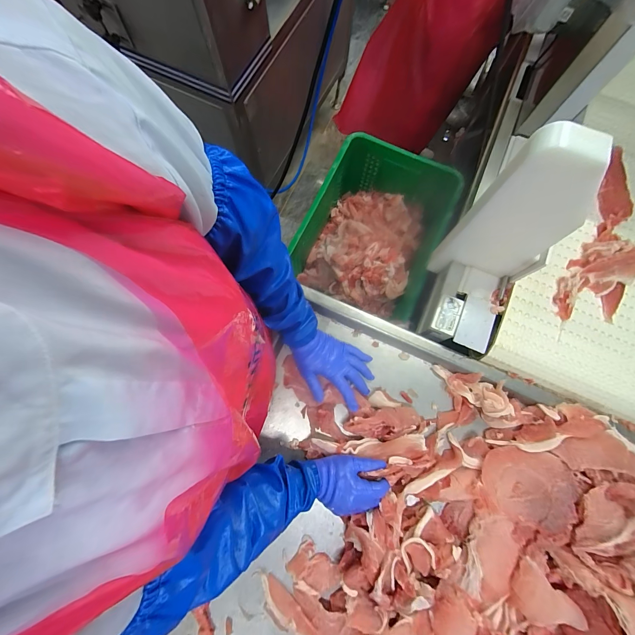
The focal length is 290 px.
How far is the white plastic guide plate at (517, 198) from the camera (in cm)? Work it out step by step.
Edge pixels: (428, 268), (612, 138)
Physical size: about 40.0 cm
Size in pixels = sqrt((612 - 428)^2 + (268 - 138)^2) = 225 px
Distance = focal length * physical size / size in pixels = 290 * 40.0 / 225 = 51.6 cm
